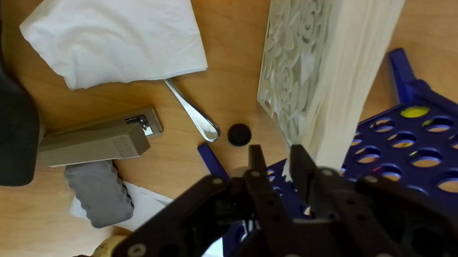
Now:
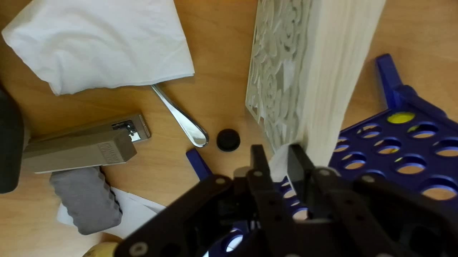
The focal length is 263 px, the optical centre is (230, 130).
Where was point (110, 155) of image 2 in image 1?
[124, 149]
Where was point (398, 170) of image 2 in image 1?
[413, 163]
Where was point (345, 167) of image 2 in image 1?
[359, 161]
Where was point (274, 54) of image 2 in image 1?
[290, 47]
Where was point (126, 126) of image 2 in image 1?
[139, 120]
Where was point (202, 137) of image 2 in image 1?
[214, 132]
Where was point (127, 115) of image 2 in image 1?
[140, 110]
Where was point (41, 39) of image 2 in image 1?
[58, 33]
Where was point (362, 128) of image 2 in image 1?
[374, 123]
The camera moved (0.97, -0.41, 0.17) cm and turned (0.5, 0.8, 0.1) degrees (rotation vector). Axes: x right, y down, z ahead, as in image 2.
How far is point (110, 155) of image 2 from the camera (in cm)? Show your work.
Match in image 1: (124, 149)
Lens distortion: small
Corrected for the turn = (124, 149) rotated by (-0.5, -0.8, -0.1) degrees = (120, 152)
Parallax in x = 120 − 110 = 10 px
Pixels from centre = 120 − 230 = -110 px
Depth = (focal length × move right − pixels from centre × move ahead) / parallax = (263 × 0.97 − (-110) × 0.17) / 10 = (255.11 − (-18.7)) / 10 = 273.81 / 10 = 27.4 cm
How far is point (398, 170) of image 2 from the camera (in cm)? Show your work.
Match in image 1: (413, 163)
Lens distortion: small
Corrected for the turn = (413, 163) rotated by (-0.5, -0.8, -0.1) degrees = (408, 165)
Parallax in x = 408 − 398 = 10 px
Pixels from centre = 408 − 230 = 178 px
Depth = (focal length × move right − pixels from centre × move ahead) / parallax = (263 × 0.97 − 178 × 0.17) / 10 = (255.11 − 30.26) / 10 = 224.85 / 10 = 22.5 cm
